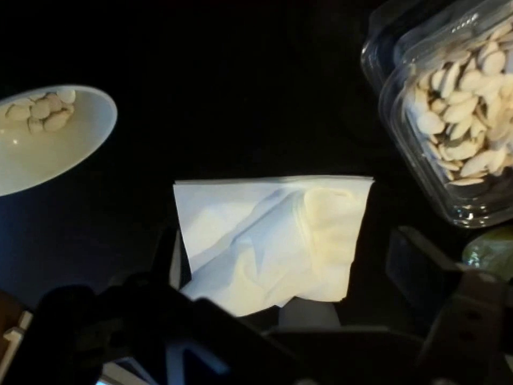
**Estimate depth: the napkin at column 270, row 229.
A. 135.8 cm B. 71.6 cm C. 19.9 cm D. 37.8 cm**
D

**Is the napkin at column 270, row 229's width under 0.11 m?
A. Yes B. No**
B

